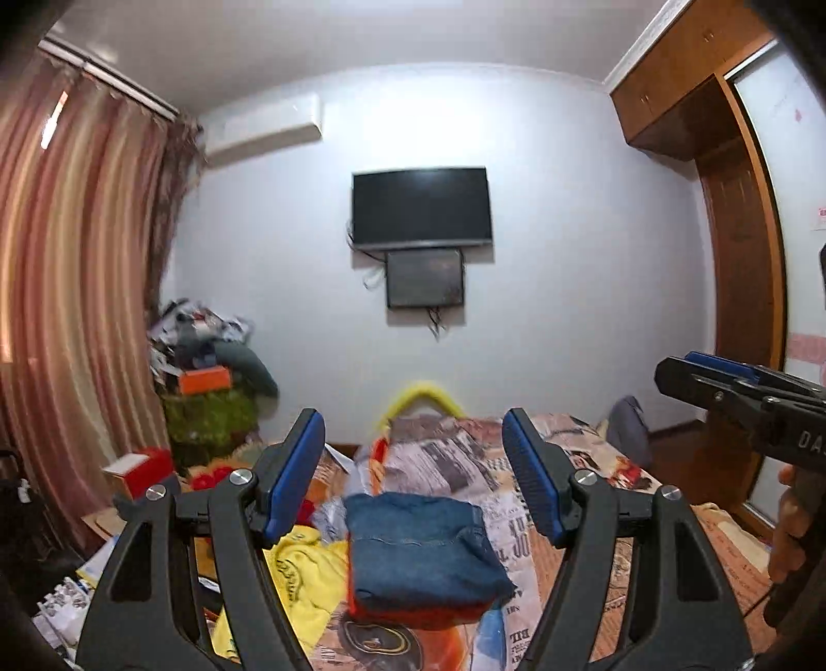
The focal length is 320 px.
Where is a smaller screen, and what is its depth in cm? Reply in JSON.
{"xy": [426, 278], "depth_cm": 157.2}
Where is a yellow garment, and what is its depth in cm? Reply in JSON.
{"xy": [305, 563], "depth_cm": 41.9}
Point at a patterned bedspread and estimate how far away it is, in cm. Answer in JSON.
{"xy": [517, 542], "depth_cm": 47.6}
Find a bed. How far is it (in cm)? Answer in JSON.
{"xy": [584, 454], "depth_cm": 76.6}
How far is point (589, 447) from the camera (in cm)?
79.9
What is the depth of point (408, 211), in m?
1.551
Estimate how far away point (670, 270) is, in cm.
154.5
